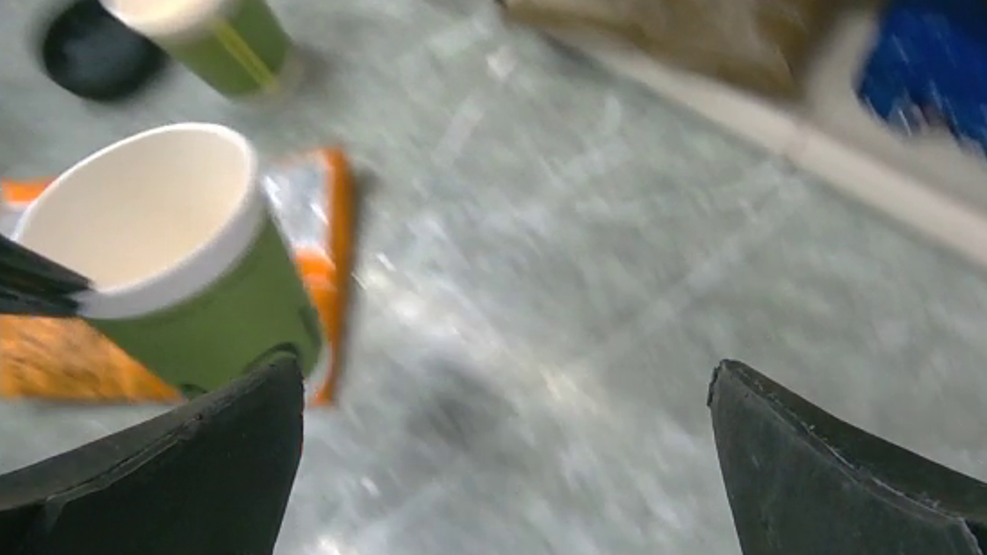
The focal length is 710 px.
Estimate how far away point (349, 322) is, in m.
0.452
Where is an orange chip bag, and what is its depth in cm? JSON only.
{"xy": [45, 358], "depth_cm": 45.1}
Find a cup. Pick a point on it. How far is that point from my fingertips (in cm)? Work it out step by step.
Where the fingertips would meet: pixel (506, 374), depth: about 14.9 cm
Cup: pixel (162, 218), depth: about 27.2 cm
Forward = object depth - fingertip depth = 27.2 - 14.9 = 12.3 cm
Right of the fingertips: about -13.8 cm
Down from the fingertips: about -4.5 cm
Straight-line distance = sqrt(forward^2 + right^2 + down^2) = sqrt(12.3^2 + (-13.8)^2 + (-4.5)^2) = 19.0 cm
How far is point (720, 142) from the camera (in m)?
0.441
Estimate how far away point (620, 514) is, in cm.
37.8
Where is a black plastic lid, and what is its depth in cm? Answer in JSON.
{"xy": [97, 58], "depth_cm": 55.5}
